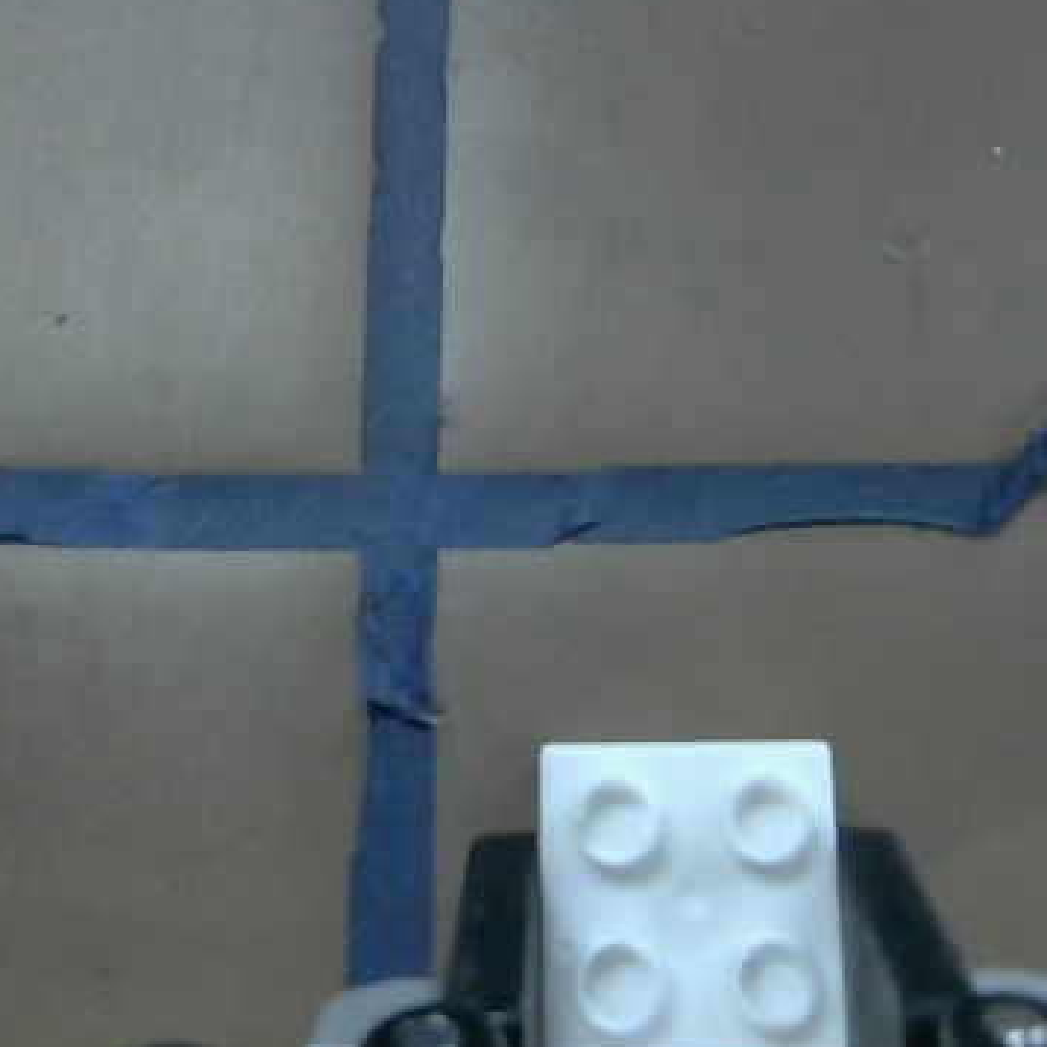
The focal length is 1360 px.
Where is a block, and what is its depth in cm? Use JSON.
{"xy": [684, 851], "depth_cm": 14.7}
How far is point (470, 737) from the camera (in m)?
0.168
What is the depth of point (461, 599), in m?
0.173
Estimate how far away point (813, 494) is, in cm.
17.8
